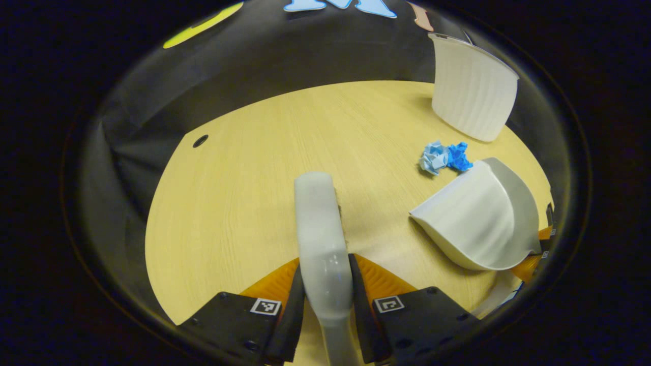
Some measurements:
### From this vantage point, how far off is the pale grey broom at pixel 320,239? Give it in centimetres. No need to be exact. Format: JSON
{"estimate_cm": 12}

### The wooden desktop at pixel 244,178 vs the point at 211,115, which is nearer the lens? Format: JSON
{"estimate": "wooden desktop at pixel 244,178"}

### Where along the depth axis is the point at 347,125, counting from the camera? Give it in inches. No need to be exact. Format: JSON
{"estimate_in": 11}

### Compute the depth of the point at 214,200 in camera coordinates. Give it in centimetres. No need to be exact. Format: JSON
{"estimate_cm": 21}

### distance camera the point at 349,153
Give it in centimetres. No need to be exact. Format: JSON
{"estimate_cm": 23}

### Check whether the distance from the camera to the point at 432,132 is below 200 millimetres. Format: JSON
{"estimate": false}

